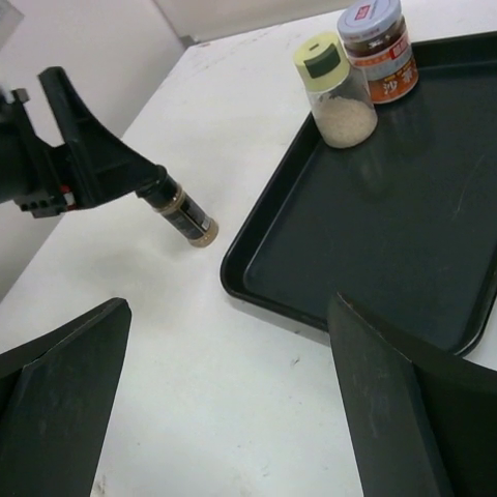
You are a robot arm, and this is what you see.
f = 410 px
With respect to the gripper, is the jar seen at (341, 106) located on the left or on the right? right
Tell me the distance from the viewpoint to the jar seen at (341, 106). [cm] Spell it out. forty-one centimetres
